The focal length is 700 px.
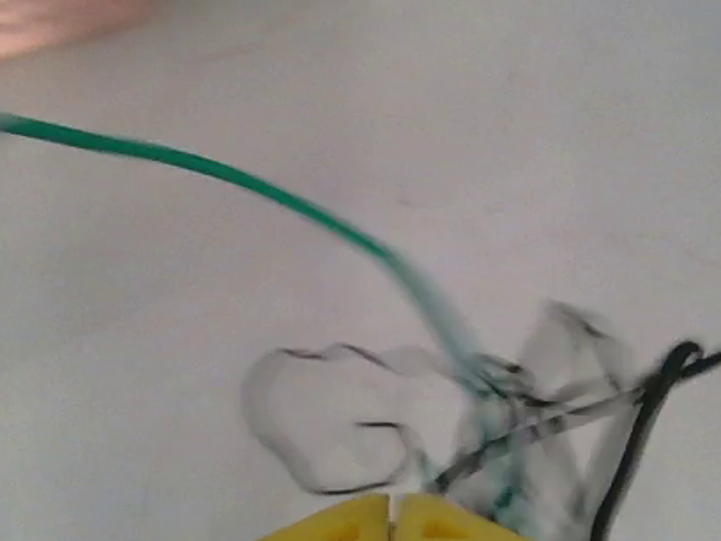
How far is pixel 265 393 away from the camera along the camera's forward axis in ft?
0.934

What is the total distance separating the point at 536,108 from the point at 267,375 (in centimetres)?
17.9

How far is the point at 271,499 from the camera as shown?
0.274 m

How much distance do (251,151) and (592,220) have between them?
0.525ft

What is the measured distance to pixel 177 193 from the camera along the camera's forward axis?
30.2 centimetres

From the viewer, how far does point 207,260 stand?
0.972 feet

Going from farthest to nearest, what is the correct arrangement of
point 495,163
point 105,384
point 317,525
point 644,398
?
point 495,163, point 644,398, point 105,384, point 317,525

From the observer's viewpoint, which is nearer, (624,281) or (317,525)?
(317,525)

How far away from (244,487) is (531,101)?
219 millimetres

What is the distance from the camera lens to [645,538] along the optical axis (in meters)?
0.286

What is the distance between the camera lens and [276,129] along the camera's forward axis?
31.5 centimetres

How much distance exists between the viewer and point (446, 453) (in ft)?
0.939

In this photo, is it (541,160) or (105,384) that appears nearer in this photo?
(105,384)

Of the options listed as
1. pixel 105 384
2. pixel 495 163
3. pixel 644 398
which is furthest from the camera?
pixel 495 163

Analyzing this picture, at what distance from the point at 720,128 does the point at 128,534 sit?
32.9cm

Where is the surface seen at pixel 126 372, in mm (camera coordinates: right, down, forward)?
(-94, 41, 281)

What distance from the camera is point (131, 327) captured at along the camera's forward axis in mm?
285

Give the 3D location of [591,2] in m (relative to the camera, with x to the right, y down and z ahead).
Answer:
(0.119, -0.138, 0.354)

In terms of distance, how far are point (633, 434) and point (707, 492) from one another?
1.59 inches

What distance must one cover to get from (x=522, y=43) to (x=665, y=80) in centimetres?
7.6

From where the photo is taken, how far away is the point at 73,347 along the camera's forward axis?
0.281m

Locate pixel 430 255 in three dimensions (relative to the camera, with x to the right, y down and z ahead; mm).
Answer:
(31, -7, 308)

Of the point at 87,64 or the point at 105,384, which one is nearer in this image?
the point at 105,384
